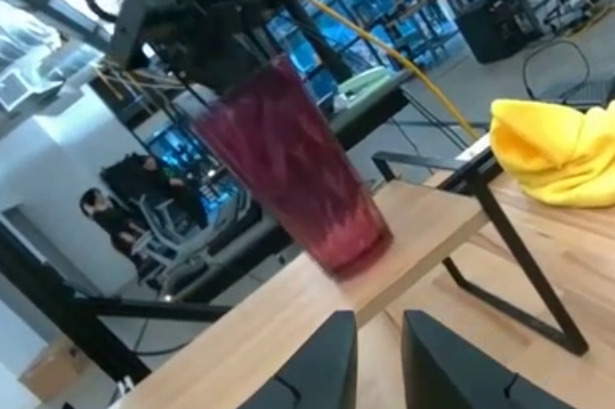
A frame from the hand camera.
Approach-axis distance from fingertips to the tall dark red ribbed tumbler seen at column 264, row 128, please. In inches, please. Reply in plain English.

9.9 in forward.

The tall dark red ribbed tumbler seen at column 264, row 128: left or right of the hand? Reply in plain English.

Left, no doubt.

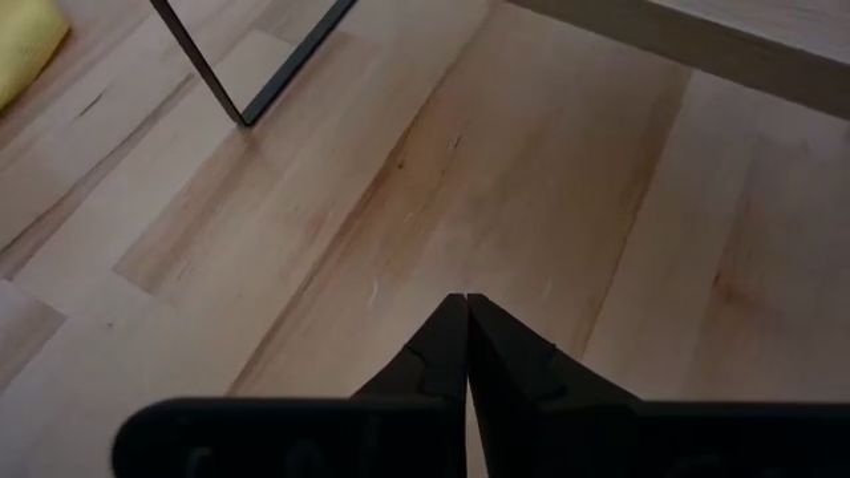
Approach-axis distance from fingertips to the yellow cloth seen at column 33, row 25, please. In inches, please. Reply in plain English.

8.1 in forward.

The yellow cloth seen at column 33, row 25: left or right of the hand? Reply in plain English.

Left, no doubt.

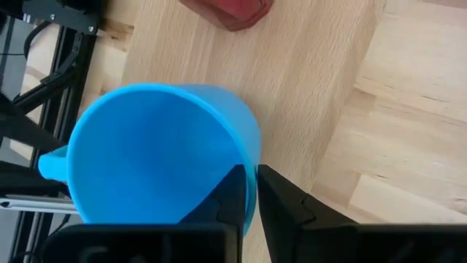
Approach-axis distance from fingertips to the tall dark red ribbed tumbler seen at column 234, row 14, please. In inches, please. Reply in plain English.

3.1 in forward.

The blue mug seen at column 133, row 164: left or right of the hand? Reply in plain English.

Left, no doubt.

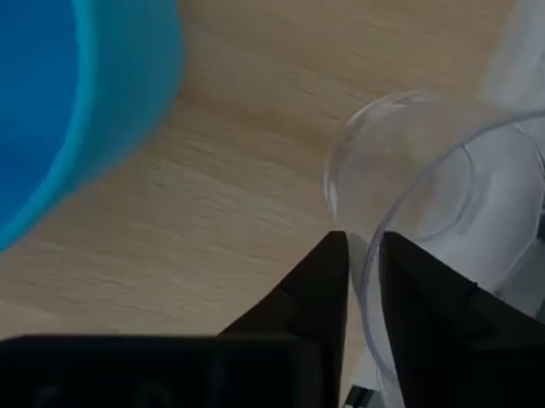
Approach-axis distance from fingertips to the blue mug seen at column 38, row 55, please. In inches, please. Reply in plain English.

1.7 in forward.

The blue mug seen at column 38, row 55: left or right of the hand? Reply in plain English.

Left, no doubt.

